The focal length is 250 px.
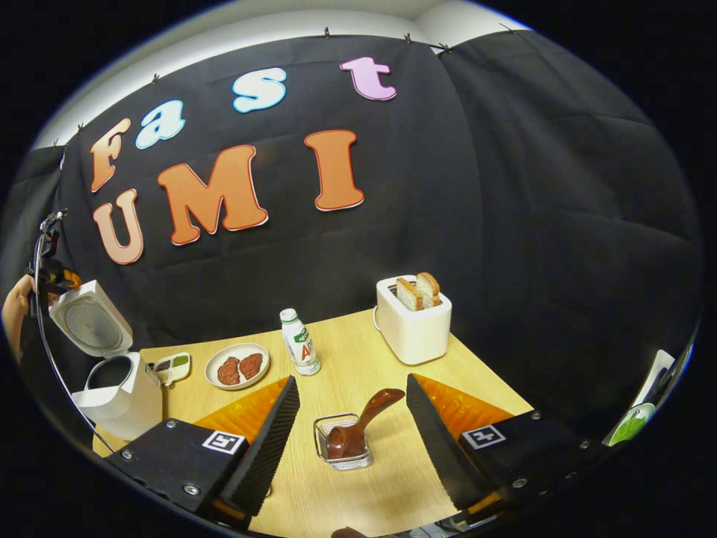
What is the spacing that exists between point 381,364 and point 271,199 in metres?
0.615

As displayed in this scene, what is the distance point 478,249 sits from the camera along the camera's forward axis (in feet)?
2.862

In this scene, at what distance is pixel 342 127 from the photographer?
0.652 meters

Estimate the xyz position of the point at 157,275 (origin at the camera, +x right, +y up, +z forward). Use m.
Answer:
(-0.714, -0.021, 0.633)

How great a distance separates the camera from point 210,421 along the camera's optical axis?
0.072 m

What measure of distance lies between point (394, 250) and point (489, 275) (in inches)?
15.40

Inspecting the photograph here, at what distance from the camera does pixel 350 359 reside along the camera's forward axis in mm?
559

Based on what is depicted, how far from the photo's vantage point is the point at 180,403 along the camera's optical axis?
15.45 inches

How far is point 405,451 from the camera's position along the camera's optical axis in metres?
0.275

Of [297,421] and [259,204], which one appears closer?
[297,421]

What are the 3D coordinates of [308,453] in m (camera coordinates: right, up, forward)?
(-0.083, -0.367, 0.291)

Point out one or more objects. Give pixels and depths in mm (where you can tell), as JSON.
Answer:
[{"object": "small bottle", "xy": [300, 341], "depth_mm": 480}, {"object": "white toaster", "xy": [413, 329], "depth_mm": 447}, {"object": "wooden table", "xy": [345, 351], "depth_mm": 589}, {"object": "wire chopstick holder", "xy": [340, 457]}, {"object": "small dish", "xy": [172, 365], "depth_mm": 531}, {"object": "brown wooden spoon", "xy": [356, 430]}]

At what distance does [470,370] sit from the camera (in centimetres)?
43.5

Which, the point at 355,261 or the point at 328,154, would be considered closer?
the point at 328,154

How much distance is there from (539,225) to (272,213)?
855 millimetres

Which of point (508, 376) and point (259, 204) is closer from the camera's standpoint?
point (259, 204)

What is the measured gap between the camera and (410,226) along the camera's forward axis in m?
0.810

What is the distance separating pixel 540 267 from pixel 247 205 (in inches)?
38.03
